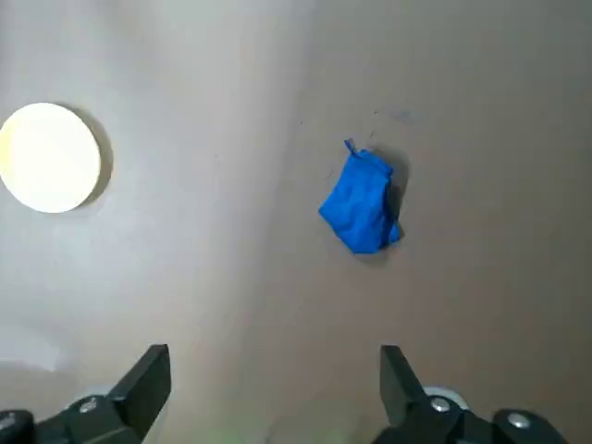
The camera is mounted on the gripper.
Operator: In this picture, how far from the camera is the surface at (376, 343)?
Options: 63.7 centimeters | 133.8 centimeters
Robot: 63.7 centimeters
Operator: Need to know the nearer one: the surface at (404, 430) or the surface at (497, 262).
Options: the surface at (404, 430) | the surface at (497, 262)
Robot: the surface at (404, 430)
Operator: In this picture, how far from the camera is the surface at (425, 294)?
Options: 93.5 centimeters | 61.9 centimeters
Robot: 61.9 centimeters
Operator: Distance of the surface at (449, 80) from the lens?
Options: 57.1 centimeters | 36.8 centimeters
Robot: 57.1 centimeters
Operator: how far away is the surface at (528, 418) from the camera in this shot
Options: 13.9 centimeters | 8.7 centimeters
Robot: 8.7 centimeters
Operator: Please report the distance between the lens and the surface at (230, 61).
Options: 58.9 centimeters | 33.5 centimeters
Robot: 58.9 centimeters
